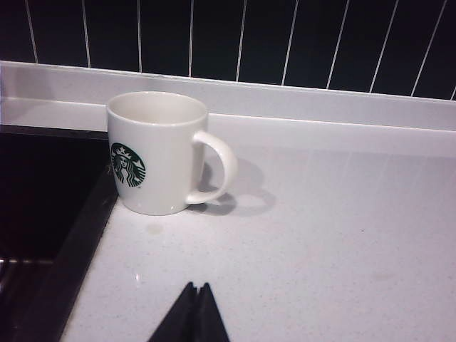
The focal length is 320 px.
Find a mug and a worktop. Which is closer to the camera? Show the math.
Mug: at (156, 153), depth ≈ 26.2 cm
Worktop: at (321, 235), depth ≈ 29.3 cm
Depths: 26.2 < 29.3
Answer: mug
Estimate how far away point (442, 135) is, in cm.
58.1
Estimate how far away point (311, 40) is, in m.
0.513
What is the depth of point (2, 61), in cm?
49.0
